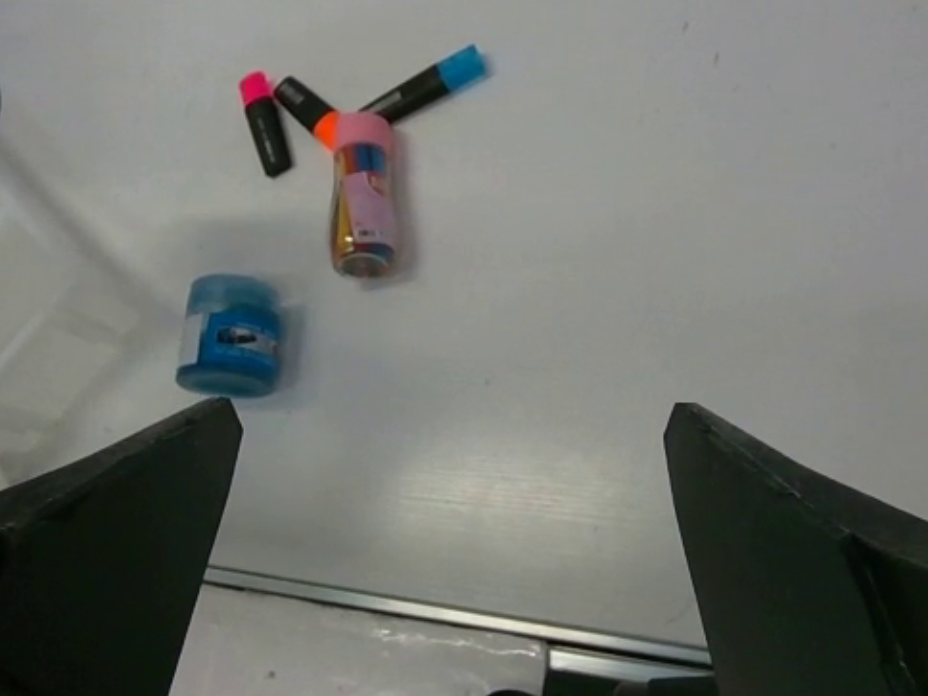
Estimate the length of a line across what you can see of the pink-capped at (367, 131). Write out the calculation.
Actual size ≈ 4.0 cm
Opposite edges: (337, 129), (392, 133)
Apparent size = √((392 − 337)² + (133 − 129)²) = 55 px
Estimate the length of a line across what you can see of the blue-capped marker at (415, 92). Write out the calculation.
Actual size ≈ 8.9 cm
Opposite edges: (377, 112), (481, 58)
Apparent size = √((481 − 377)² + (112 − 58)²) = 117 px
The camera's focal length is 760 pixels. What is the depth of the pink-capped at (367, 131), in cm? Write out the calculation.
Distance = focal length × actual size ÷ apparent size = 760 × 4.0 ÷ 55 = 55.3 cm
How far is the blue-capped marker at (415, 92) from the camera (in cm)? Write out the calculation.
Distance = focal length × actual size ÷ apparent size = 760 × 8.9 ÷ 117 = 57.8 cm
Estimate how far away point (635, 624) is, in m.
0.399
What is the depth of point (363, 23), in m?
0.638
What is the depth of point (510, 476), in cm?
45.2
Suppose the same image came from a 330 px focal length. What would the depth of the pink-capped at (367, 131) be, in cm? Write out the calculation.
Distance = focal length × actual size ÷ apparent size = 330 × 4.0 ÷ 55 = 24.0 cm
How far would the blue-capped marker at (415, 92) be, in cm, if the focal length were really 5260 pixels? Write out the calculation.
Distance = focal length × actual size ÷ apparent size = 5260 × 8.9 ÷ 117 = 400.1 cm
